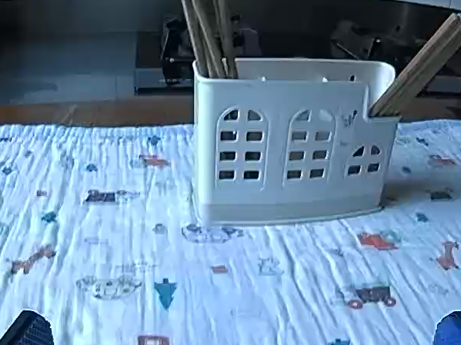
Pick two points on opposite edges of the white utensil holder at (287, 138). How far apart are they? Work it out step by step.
Real span: about 15.7 cm
Edges: (295, 59), (298, 221)
Apparent span = sqrt((298 - 295)^2 + (221 - 59)^2) = 162 px
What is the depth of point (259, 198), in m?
0.44
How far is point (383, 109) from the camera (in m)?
0.42
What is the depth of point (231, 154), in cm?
41.8
